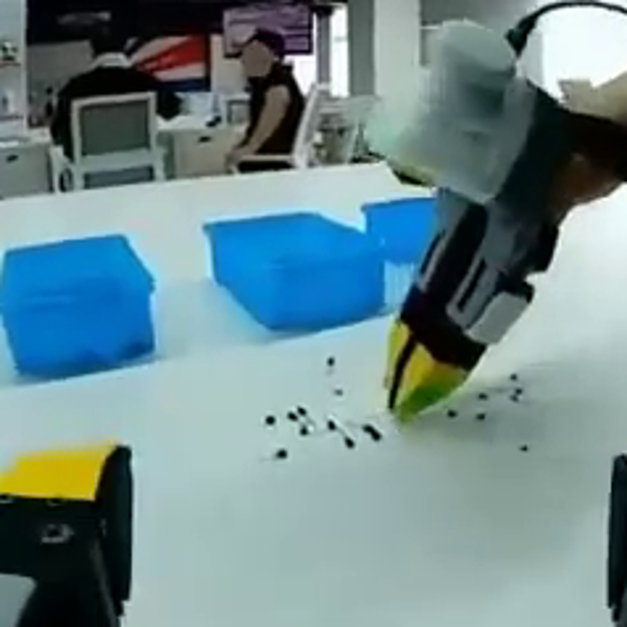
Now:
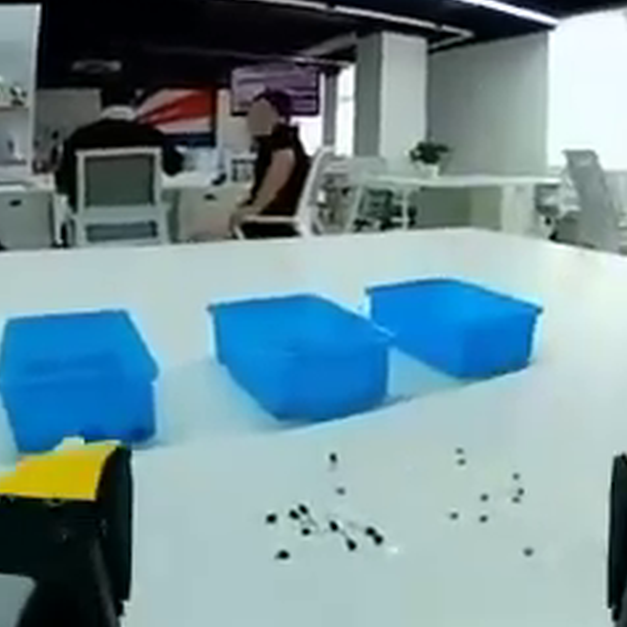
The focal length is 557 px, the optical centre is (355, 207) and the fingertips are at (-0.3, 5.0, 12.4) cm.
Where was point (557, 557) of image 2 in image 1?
[553, 453]
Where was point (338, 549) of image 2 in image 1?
[336, 447]
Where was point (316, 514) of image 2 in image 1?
[315, 415]
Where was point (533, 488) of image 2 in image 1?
[530, 389]
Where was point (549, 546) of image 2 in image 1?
[545, 443]
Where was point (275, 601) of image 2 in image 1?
[273, 506]
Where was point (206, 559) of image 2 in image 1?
[204, 465]
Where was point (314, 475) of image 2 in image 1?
[312, 379]
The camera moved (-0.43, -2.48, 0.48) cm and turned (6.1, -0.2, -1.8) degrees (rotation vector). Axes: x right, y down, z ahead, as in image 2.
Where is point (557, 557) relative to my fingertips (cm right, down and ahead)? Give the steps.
In image 1: (553, 453)
Lens distortion: too large to triangulate
Depth ≈ 23.6 cm
Right of the camera ≈ 10.6 cm
Down from the camera ≈ 18.3 cm
From the fingertips = (right, down, depth) - fingertips = (10.6, 18.3, 23.6) - (-0.3, 5.0, 12.4) = (10.9, 13.3, 11.2) cm
Between the fingers? no
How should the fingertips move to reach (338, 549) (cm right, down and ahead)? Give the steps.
In image 1: (336, 447)
Lens distortion: too large to triangulate
Depth ≈ 25.3 cm
Right of the camera ≈ -0.9 cm
Down from the camera ≈ 17.9 cm
From the fingertips = (right, down, depth) - fingertips = (-0.9, 17.9, 25.3) - (-0.3, 5.0, 12.4) = (-0.6, 12.9, 12.9) cm
Between the fingers? no
